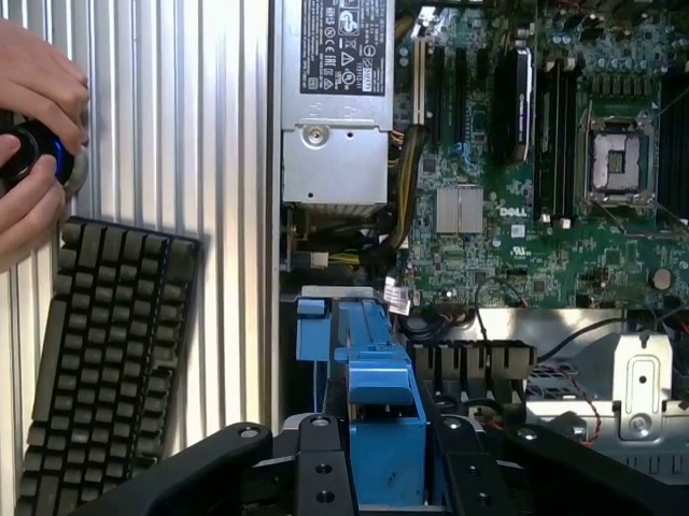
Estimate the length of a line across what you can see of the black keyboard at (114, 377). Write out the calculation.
Physical size ≈ 12.1 cm
Endpoints: (40, 365), (171, 387)
Size in the image = sqrt((171 - 40)^2 + (387 - 365)^2) = 133 px
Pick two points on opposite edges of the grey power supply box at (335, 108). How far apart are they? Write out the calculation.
Physical size ≈ 6.5 cm
Endpoints: (282, 108), (392, 108)
Size in the image = 392 - 282 = 110 px
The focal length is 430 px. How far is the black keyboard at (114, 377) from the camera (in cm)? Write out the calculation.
Depth = focal length * physical size / size in the image = 430 * 12.1 / 133 = 39.1 cm
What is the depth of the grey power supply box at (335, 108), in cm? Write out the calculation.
Depth = focal length * physical size / size in the image = 430 * 6.5 / 110 = 25.4 cm
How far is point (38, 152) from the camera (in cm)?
36.8
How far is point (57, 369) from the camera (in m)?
0.390
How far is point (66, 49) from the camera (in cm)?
41.1
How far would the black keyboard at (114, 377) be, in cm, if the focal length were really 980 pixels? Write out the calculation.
Depth = focal length * physical size / size in the image = 980 * 12.1 / 133 = 89.2 cm
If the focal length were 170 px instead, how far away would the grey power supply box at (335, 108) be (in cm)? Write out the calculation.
Depth = focal length * physical size / size in the image = 170 * 6.5 / 110 = 10.0 cm
